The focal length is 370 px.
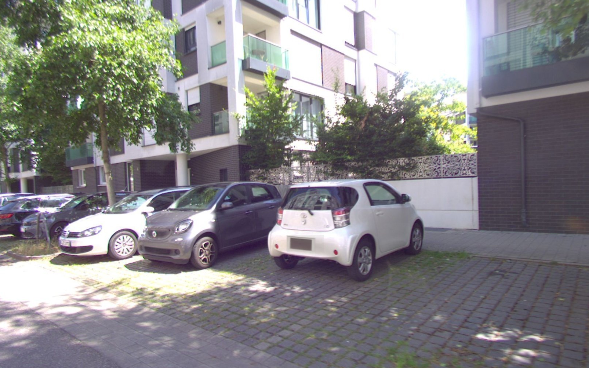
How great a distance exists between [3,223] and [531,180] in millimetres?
15652

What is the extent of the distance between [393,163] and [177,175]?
1101 centimetres

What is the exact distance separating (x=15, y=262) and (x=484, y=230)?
37.2 ft

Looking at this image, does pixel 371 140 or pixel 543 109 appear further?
pixel 371 140

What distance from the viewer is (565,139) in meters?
8.20

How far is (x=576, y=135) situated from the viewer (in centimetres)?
809

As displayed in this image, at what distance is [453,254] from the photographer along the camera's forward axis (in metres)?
6.68

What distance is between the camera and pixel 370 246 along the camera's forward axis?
543cm

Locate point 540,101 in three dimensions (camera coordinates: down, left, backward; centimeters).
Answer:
(-183, -559, -850)

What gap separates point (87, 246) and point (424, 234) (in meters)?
6.78

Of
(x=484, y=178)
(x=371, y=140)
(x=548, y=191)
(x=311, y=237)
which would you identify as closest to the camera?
(x=311, y=237)

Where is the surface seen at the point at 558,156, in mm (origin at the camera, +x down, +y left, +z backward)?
(-591, -5858, -8281)

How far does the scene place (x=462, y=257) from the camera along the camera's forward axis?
20.9 ft

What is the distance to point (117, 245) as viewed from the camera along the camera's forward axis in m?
7.75

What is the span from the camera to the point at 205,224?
665cm

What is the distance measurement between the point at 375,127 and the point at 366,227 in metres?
6.58

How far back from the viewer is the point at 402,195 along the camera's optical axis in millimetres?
6295

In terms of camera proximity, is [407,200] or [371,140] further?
[371,140]

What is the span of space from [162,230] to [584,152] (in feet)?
29.1

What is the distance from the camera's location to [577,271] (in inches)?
210

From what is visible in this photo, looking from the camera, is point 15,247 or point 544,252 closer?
point 544,252

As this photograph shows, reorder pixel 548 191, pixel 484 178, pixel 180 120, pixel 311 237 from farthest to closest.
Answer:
pixel 180 120
pixel 484 178
pixel 548 191
pixel 311 237

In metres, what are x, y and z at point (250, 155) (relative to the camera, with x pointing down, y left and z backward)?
(-1.10, 1.75, -14.60)
